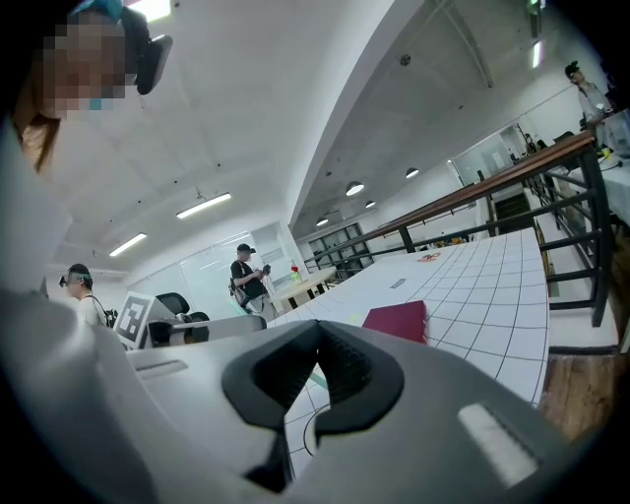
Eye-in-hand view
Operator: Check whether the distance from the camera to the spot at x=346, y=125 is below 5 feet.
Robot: no
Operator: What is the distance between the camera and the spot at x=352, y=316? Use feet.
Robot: The camera is 1.7 feet from the spot at x=352, y=316.
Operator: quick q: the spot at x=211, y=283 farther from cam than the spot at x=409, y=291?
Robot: yes
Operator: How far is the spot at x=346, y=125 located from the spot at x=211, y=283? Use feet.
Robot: Straight line: 16.1 feet.
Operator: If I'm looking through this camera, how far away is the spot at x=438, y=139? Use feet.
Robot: Roughly 10.3 feet from the viewpoint.
